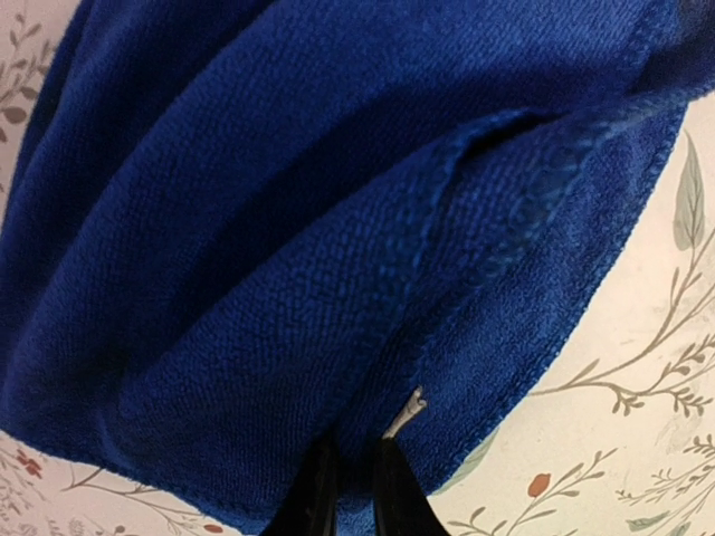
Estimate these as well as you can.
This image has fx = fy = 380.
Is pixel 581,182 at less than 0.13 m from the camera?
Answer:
yes
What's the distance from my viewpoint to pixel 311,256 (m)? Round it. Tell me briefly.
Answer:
The distance from the camera to pixel 311,256 is 0.06 m.
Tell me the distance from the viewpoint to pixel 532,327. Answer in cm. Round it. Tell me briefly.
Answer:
Seen from the camera, pixel 532,327 lies at a depth of 8 cm.
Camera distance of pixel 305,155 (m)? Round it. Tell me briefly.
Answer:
Pixel 305,155 is at a depth of 0.07 m.
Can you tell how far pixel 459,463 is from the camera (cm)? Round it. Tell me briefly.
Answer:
From the lens, pixel 459,463 is about 9 cm away.
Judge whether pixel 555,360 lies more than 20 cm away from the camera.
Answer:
no
